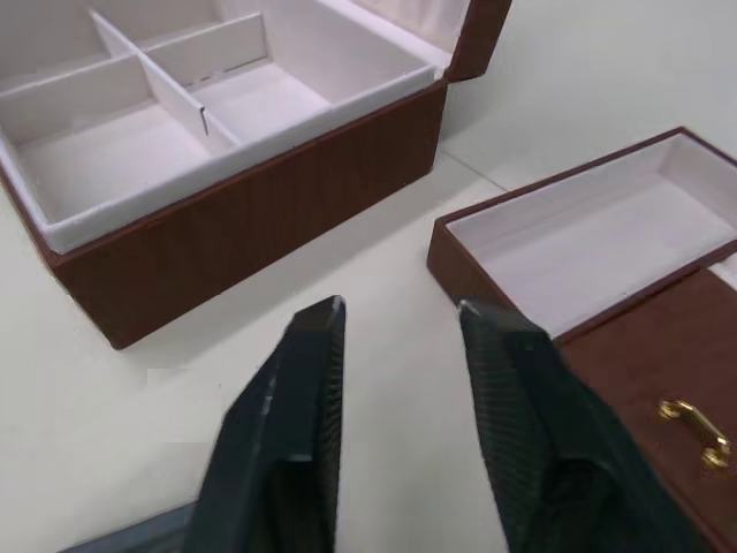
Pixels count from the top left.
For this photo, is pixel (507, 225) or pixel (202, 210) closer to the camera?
pixel (202, 210)
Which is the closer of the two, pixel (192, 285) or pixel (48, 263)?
pixel (48, 263)
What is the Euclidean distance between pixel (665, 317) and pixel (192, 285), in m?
0.175
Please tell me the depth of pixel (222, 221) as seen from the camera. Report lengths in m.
0.158
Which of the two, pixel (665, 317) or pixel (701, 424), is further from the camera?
pixel (665, 317)
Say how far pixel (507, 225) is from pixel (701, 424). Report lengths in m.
0.098
